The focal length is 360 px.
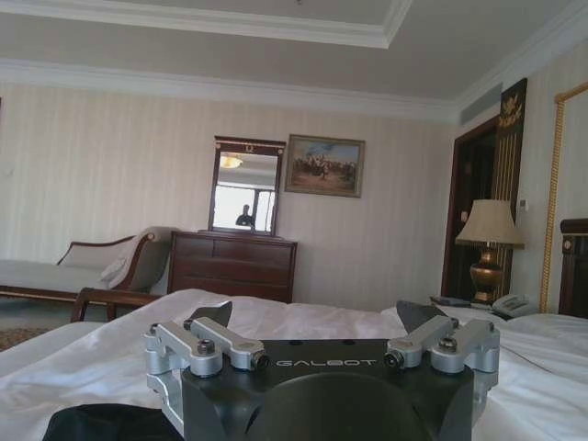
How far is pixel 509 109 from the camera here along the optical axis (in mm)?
2678

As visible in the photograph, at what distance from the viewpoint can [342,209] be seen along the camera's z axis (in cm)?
366.8

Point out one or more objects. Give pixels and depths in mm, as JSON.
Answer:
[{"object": "clothes", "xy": [106, 422], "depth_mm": 508}]

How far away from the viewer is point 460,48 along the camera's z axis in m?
2.69

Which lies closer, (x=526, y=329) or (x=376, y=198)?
(x=526, y=329)

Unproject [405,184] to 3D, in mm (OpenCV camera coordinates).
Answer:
(1117, -412, 3676)

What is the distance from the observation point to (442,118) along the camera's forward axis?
3.69 meters

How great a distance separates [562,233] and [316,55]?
2186mm

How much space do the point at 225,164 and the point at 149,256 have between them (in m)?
1.17

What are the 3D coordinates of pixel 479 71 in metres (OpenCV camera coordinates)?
(1.529, -1.279, 3.001)

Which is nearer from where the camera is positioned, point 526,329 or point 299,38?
point 526,329

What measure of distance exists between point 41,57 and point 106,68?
56.4 centimetres

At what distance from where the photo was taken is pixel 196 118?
366.4cm

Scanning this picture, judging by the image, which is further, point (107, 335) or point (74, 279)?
point (74, 279)

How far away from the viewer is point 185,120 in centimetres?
366.2

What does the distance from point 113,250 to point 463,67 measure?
3566 millimetres

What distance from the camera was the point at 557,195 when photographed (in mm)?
2138

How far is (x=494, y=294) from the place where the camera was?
96.02 inches
